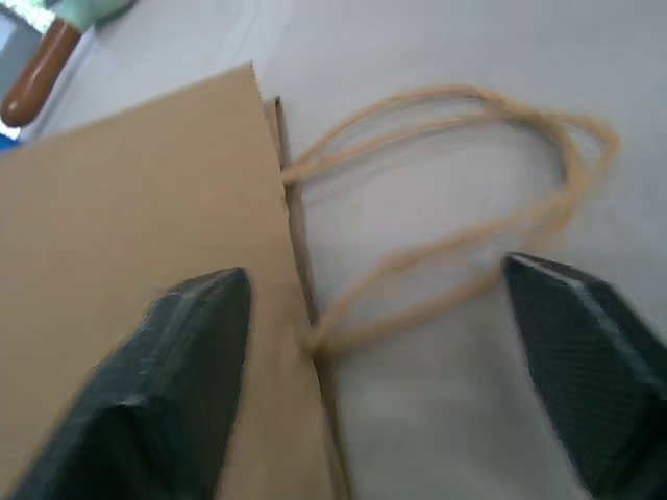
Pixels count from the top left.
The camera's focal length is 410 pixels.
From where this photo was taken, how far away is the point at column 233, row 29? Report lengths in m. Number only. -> 0.247
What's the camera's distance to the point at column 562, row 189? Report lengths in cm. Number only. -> 10.5
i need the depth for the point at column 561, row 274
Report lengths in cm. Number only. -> 7.8
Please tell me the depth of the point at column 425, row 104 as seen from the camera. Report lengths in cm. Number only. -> 14.1
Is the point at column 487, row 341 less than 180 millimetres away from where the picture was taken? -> Yep.
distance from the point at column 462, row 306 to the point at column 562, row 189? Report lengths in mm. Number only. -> 40
